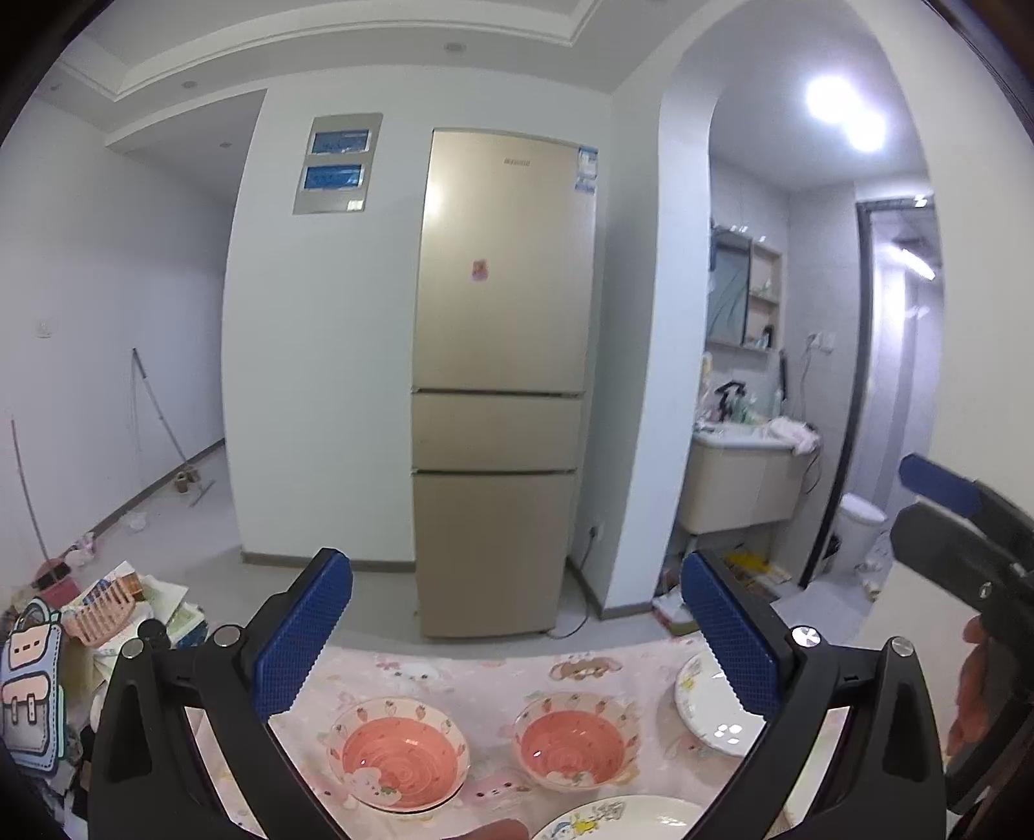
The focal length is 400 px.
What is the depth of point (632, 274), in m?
1.41
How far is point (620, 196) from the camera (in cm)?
144.7
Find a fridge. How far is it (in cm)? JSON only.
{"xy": [504, 284], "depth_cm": 108.7}
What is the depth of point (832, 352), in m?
1.58
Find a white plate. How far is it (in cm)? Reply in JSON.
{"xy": [712, 713], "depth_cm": 35.7}
